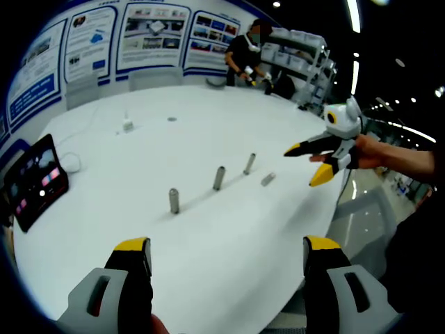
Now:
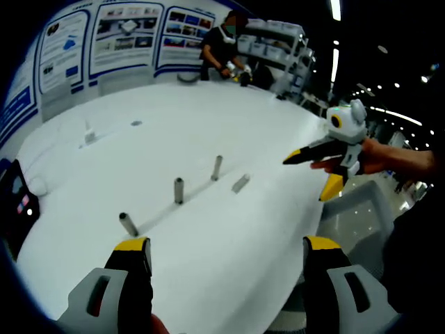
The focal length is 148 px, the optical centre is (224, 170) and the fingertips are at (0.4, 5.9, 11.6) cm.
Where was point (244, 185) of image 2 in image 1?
[270, 181]
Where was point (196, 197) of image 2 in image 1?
[231, 187]
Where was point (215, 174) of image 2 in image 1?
[247, 169]
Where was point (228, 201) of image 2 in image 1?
[256, 193]
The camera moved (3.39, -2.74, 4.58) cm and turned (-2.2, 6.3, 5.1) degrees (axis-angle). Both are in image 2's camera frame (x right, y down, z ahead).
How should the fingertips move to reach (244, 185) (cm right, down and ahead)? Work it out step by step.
Match in image 1: (270, 181)
Lens distortion: small
With the camera's turn undone = (270, 181) rotated by (2.2, -6.3, -5.1) degrees = (253, 172)
Shift in y = 172 - 185 = -13 px
Pixels from centre = 172 - 170 = 2 px
Depth = (focal length * move down - pixels from centre * move ahead) / shift = (148 * (-2.74) - 2 * 4.58) / (-13) = (-405.52 - 9.16) / (-13) = -414.68 / (-13) = 31.9 cm
Right of the camera = (x - centre x) * depth / focal length = (244 - 224) * 31.9 / 148 = 4.3 cm
Down from the camera = (y - centre y) * depth / focal length = (185 - 170) * 31.9 / 148 = 3.2 cm
From the fingertips = (right, down, depth) - fingertips = (4.3, 3.2, 31.9) - (0.4, 5.9, 11.6) = (3.9, -2.7, 20.3) cm
Would closing now pinch that exact spot? no
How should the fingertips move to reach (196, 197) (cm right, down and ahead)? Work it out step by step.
Match in image 1: (231, 187)
Lens distortion: small
With the camera's turn undone = (231, 187) rotated by (2.2, -6.3, -5.1) degrees = (216, 181)
Shift in x = 216 - 196 = 20 px
Pixels from centre = 216 - 224 = -8 px
Depth = (focal length * move right - pixels from centre * move ahead) / shift = (148 * 3.39 - (-8) * 4.58) / 20 = (501.72 - (-36.64)) / 20 = 538.36 / 20 = 26.9 cm
Right of the camera ~ -5.3 cm
Down from the camera ~ 5.1 cm
From the fingertips = (right, down, depth) - fingertips = (-5.3, 5.1, 26.9) - (0.4, 5.9, 11.6) = (-5.7, -0.8, 15.3) cm
Would closing now pinch that exact spot? no
